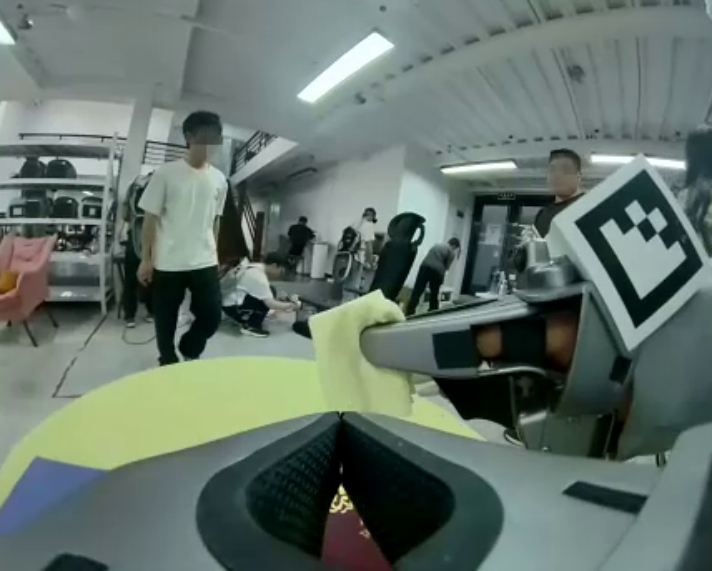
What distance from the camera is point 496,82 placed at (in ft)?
7.06

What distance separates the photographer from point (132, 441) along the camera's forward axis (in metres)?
0.19

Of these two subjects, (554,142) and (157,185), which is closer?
(157,185)

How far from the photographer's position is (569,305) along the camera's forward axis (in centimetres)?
9.8

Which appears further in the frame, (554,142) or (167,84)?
(554,142)

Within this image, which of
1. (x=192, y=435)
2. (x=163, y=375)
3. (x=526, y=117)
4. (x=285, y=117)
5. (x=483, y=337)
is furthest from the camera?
(x=285, y=117)

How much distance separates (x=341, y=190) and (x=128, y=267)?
3.99 m

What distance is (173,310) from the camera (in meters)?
1.31

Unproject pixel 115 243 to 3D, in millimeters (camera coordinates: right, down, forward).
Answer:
(-2984, -547, 2358)

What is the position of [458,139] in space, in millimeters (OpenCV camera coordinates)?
(1690, -2388, 3682)

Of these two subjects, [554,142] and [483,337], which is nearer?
[483,337]

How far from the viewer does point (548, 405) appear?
11.5cm

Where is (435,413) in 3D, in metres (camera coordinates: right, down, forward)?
(0.134, 0.213, 0.385)

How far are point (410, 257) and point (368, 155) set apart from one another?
3.82 metres

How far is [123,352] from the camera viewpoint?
1531mm

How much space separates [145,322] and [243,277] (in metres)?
1.19

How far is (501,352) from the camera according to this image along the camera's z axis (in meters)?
0.12

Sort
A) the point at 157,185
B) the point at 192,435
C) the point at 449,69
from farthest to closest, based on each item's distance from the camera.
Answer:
the point at 449,69
the point at 157,185
the point at 192,435

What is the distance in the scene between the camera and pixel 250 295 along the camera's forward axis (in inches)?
94.77

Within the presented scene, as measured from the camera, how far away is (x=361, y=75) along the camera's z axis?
2.45 m

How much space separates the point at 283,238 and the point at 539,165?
5.00 metres

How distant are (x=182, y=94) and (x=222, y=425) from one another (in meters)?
4.21

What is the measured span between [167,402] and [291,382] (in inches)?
8.10
